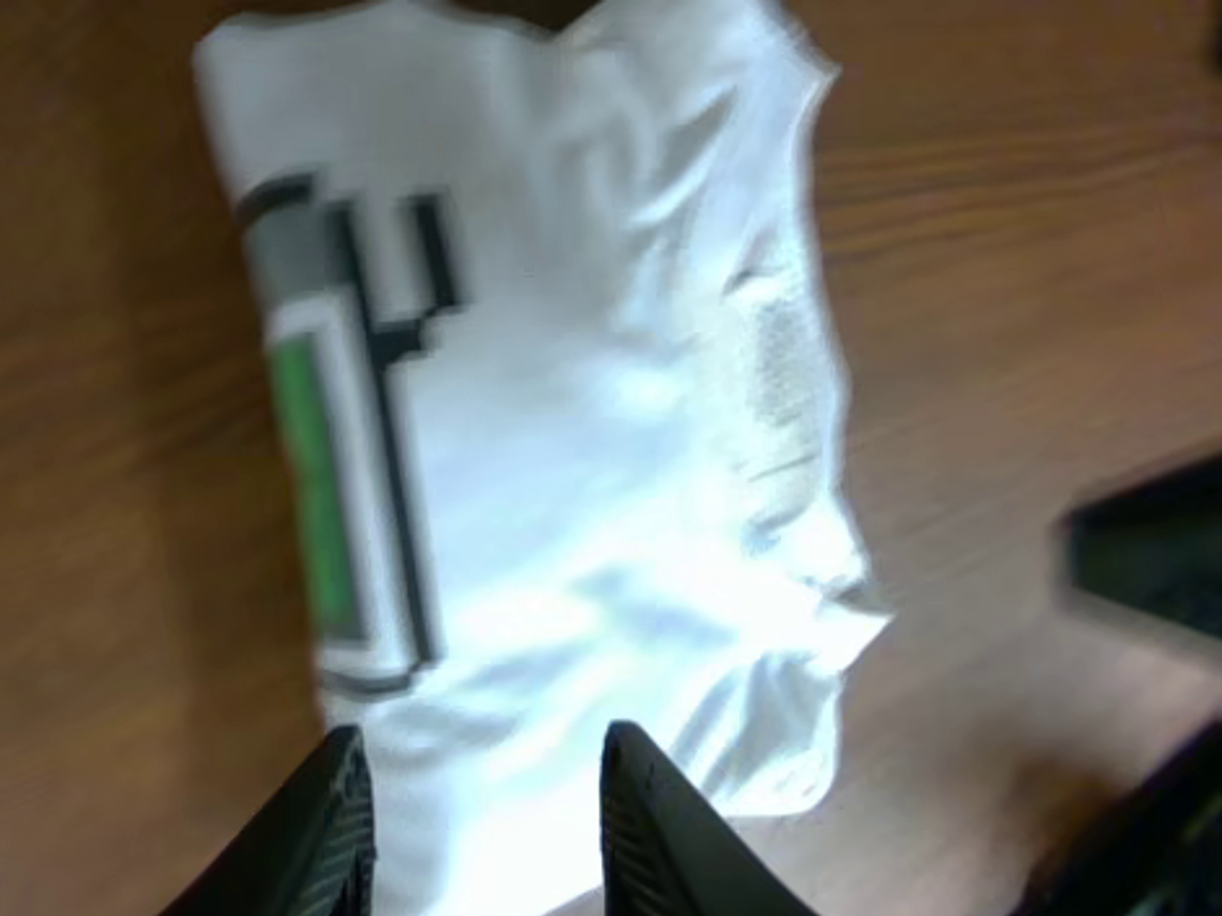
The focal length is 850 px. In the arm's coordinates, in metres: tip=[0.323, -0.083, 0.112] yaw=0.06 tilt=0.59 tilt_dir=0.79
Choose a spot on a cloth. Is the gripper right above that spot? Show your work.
Cloth: pixel (522, 190)
Going straight down, the gripper lands at: (259, 569)
Error right in the image ≈ 0.063 m
Error up in the image ≈ 0.094 m
Image right, in the arm's axes = (cos(yaw), sin(yaw)) = (cos(0.06), sin(0.06)) = (0.998, 0.060)
Image up, in the arm's axes = (-sin(yaw), cos(yaw)) = (-0.060, 0.998)
Move = error right · image right + error up · image up = 0.063 · (0.998, 0.060) + 0.094 · (-0.060, 0.998) = (0.057, 0.098) m
Goal = tip + move = (0.323, -0.083) + (0.057, 0.098) = (0.380, 0.015) m
Length of the move = √(0.057² + 0.098²) = 0.113 m
Lined up (within 0.02 m)? 0.113 ≥ 0.02, so no
